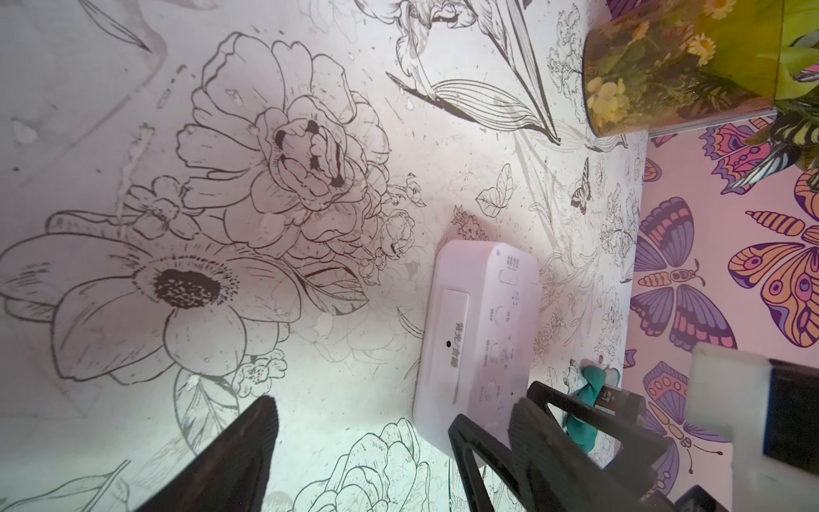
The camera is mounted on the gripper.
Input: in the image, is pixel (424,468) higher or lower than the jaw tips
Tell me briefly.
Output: Pixel (424,468) is lower in the image.
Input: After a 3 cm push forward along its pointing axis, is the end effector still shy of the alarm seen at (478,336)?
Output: Yes
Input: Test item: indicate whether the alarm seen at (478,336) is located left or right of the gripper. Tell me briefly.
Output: My answer: right.
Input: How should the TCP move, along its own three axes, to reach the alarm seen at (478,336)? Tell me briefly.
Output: Shift 5.1 cm right, 3.5 cm down and 7.3 cm forward.
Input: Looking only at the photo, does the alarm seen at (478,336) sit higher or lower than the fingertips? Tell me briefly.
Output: The alarm seen at (478,336) is higher in the photo.
